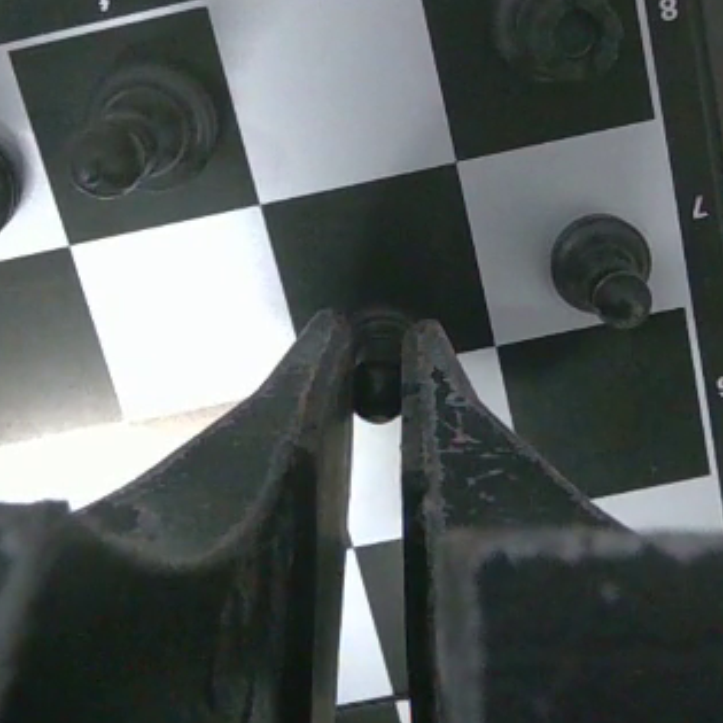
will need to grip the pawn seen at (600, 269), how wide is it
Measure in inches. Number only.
0.6

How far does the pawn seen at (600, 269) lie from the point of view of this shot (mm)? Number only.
150

